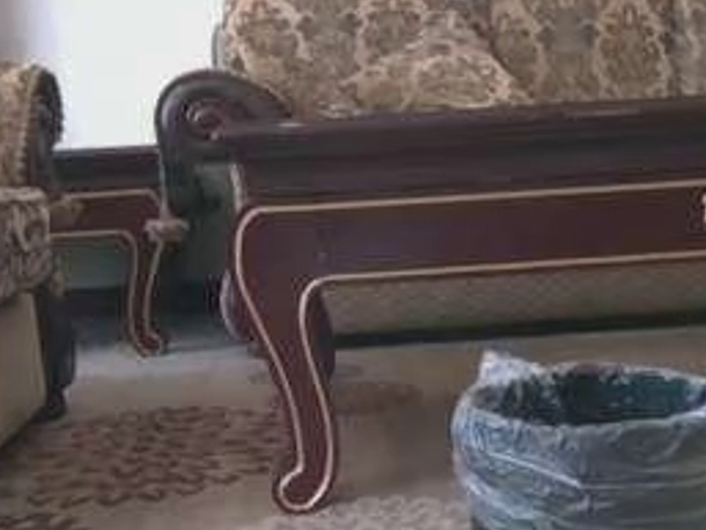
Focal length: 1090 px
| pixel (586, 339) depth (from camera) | 2.56 metres |
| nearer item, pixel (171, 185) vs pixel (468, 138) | Pixel (468, 138) |
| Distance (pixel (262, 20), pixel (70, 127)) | 0.75 metres |
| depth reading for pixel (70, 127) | 3.46 metres |
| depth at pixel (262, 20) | 3.12 metres |
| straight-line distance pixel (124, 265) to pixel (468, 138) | 2.14 metres |
